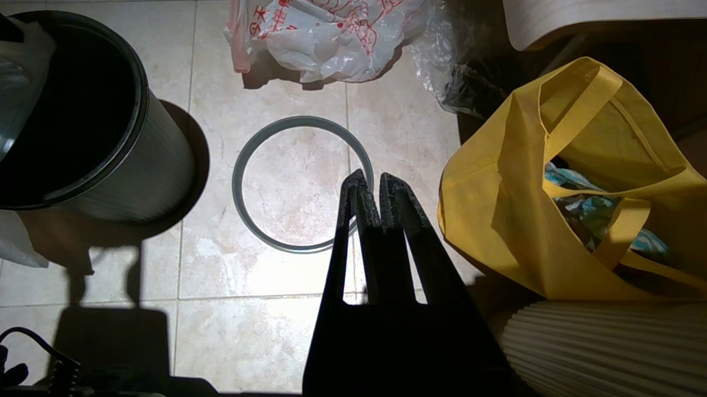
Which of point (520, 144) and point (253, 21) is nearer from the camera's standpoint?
point (520, 144)

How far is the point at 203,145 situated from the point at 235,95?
0.411 ft

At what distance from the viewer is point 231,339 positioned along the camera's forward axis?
66.3 centimetres

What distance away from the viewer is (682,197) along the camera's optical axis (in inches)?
15.53

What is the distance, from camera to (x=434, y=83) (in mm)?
847

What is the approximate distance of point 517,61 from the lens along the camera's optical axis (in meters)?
0.818

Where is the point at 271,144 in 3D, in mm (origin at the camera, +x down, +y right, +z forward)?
(-108, -164, 763)

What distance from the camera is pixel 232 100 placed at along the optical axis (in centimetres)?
78.7

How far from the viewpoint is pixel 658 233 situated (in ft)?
1.537

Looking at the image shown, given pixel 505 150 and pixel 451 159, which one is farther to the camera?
pixel 451 159

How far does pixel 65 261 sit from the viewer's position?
685 mm

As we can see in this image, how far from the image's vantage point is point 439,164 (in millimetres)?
802

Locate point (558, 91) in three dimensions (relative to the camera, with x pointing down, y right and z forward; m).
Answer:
(-0.111, 0.211, 0.398)

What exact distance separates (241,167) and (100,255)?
30.1 cm

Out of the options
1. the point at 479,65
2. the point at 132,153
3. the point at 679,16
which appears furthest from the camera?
the point at 479,65

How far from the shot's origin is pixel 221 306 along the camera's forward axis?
67.7cm

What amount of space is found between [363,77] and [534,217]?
0.486 metres

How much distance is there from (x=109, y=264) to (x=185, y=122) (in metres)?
0.302

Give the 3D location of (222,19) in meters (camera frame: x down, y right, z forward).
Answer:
(-0.400, -0.292, 0.847)

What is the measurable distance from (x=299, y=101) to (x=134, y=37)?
0.386 m

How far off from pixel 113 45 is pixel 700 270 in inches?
29.24

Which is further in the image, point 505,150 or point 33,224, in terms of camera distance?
point 33,224

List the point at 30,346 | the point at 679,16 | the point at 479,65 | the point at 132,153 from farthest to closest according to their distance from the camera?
the point at 479,65 → the point at 30,346 → the point at 132,153 → the point at 679,16
